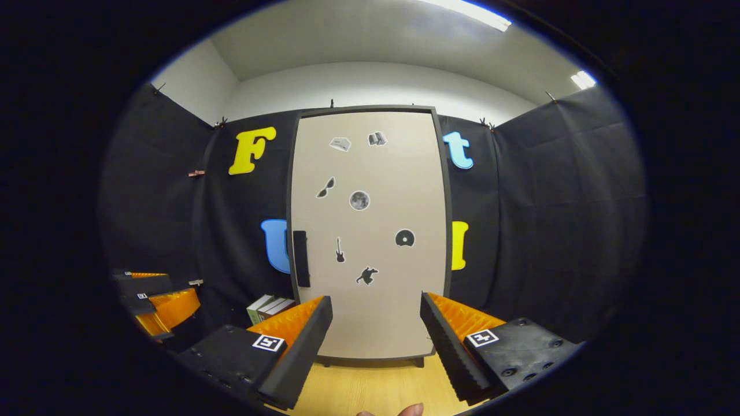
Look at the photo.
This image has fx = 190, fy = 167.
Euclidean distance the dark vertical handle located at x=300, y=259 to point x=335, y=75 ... 150.3 centimetres
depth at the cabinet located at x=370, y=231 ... 40.7 centimetres
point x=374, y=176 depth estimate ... 42.1 centimetres
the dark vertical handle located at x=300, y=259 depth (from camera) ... 37.9 centimetres
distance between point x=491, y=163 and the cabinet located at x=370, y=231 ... 95.1 centimetres
